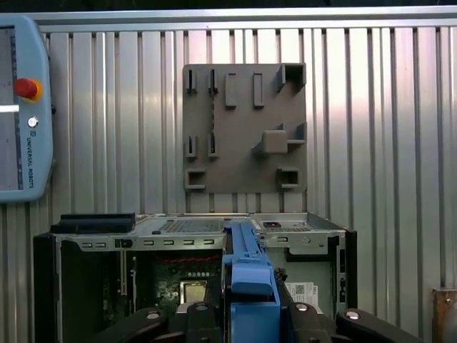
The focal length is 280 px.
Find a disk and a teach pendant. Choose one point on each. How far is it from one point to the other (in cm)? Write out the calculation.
Disk: at (250, 274), depth ~ 12.9 cm
Teach pendant: at (21, 107), depth ~ 43.8 cm
Gap across the image ~ 36.7 cm
Depth gap = 43.8 - 12.9 = 30.9 cm
Total distance = sqrt(gap across the image**2 + depth gap**2) = sqrt(36.7**2 + 30.9**2) = 48.0 cm
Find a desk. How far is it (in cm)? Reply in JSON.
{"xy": [385, 107], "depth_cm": 48.3}
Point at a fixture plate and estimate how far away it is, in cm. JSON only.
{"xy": [243, 128], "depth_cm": 47.2}
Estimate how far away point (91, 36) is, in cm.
48.1
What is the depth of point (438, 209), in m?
0.483
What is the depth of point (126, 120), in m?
0.481
